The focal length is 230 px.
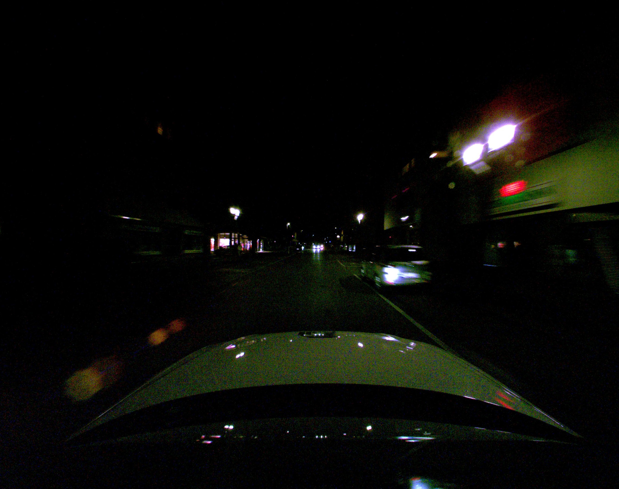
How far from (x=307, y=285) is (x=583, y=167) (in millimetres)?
8895

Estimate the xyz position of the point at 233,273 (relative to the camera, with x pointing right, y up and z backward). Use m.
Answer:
(-4.28, -1.58, -12.28)

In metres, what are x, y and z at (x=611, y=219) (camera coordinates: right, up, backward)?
(7.79, 0.62, -6.07)

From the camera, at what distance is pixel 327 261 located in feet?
70.9

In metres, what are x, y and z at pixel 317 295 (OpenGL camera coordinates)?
(0.11, -1.55, -6.92)

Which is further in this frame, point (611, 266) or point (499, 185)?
point (499, 185)

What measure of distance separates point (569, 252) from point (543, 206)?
163 cm

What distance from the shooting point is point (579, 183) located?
21.3 ft

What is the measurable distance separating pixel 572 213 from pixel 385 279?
575cm

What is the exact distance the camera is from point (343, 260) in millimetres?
22008

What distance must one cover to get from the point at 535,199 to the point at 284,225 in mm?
61963

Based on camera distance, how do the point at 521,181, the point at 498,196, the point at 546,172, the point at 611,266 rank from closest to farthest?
the point at 611,266
the point at 546,172
the point at 521,181
the point at 498,196

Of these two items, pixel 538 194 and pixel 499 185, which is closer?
pixel 538 194

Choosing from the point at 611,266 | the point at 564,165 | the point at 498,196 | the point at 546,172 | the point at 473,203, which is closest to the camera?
the point at 611,266

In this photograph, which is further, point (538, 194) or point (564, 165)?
point (538, 194)

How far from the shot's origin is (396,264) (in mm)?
7050

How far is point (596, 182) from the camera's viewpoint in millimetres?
6104

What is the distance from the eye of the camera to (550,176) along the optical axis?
735cm

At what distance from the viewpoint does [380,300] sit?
6.54 metres

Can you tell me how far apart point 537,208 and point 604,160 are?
6.59 feet

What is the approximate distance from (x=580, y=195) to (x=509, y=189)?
2.29 metres

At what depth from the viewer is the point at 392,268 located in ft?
23.2

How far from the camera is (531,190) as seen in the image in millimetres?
7791
